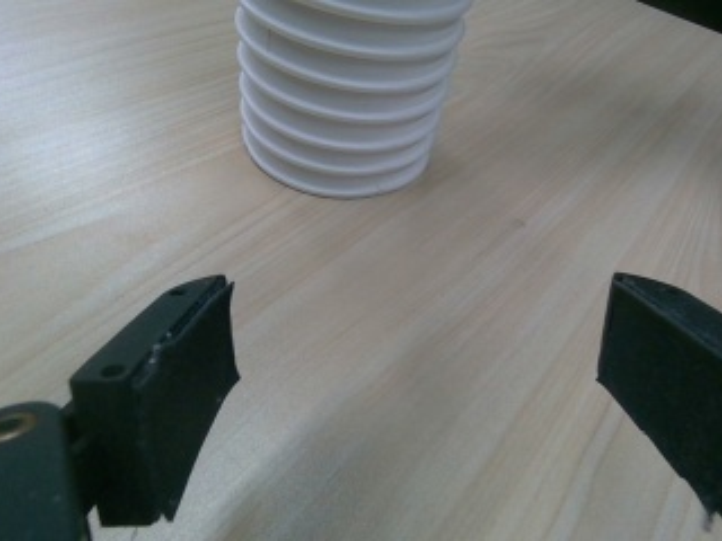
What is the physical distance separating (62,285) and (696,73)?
435 mm

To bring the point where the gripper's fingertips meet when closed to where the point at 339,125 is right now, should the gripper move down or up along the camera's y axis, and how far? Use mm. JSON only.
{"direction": "up", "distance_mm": 61}

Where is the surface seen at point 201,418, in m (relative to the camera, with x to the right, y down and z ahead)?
(-0.027, 0.025, 0.082)

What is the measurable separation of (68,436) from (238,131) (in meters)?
0.19

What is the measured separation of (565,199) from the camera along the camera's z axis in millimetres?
228

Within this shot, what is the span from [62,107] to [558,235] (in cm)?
22.5

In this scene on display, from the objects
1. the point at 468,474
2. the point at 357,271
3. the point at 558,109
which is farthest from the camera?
the point at 558,109

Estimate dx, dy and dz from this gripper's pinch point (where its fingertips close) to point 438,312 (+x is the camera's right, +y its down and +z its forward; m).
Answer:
(0.016, 0.007, 0.059)

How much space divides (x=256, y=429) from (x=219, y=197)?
0.321 feet

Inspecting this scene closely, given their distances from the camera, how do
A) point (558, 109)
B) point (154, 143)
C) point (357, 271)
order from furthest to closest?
point (558, 109) → point (154, 143) → point (357, 271)

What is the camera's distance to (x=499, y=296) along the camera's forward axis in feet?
0.60

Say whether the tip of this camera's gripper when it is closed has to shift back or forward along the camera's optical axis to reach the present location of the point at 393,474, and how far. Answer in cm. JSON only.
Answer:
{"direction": "forward", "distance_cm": 2.0}

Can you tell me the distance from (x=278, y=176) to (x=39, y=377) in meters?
0.11

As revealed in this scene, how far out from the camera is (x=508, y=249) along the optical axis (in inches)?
7.86

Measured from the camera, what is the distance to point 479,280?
186 millimetres

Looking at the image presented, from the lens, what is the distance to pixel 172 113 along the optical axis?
0.747 ft

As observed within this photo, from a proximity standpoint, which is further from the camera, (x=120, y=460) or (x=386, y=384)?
(x=386, y=384)

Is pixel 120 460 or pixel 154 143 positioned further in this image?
pixel 154 143

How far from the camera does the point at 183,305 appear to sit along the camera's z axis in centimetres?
8.1

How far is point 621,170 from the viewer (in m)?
0.26

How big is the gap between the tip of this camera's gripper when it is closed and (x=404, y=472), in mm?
52

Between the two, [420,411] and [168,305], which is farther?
[420,411]

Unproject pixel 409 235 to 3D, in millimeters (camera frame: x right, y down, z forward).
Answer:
(20, -14, 196)

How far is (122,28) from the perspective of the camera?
0.899 feet

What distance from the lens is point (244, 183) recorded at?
202 millimetres

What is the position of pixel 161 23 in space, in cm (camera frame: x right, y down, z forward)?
(-11.6, -14.4, 28.5)

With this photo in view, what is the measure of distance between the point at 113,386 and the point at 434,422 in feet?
0.34
